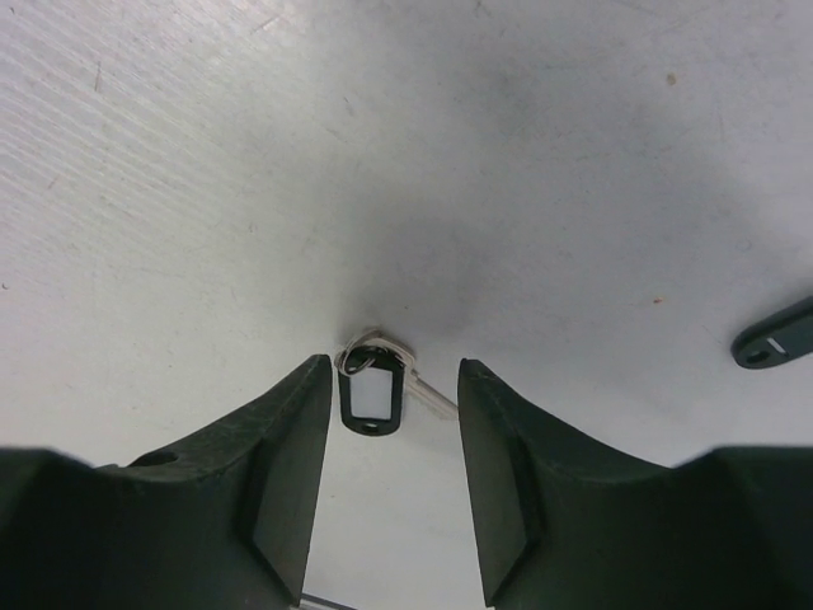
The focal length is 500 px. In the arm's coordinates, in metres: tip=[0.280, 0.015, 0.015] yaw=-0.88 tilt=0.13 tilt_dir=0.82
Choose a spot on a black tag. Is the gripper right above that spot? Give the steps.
Black tag: at (371, 397)
Spot straight below the gripper: (395, 340)
Offset right in the image: about -0.009 m
Offset up in the image: about -0.029 m
Image right, in the arm's axes = (cos(yaw), sin(yaw)) = (cos(-0.88), sin(-0.88)) = (0.637, -0.771)
Image up, in the arm's axes = (-sin(yaw), cos(yaw)) = (0.771, 0.637)
Move = offset right * image right + offset up * image up = -0.009 * (0.637, -0.771) + (-0.029) * (0.771, 0.637) = (-0.028, -0.012) m
Goal = tip + move = (0.280, 0.015) + (-0.028, -0.012) = (0.252, 0.003) m
Distance to move = sqrt((-0.028)^2 + (-0.012)^2) = 0.030 m
Lined up (within 0.02 m)? 0.030 >= 0.02, so no
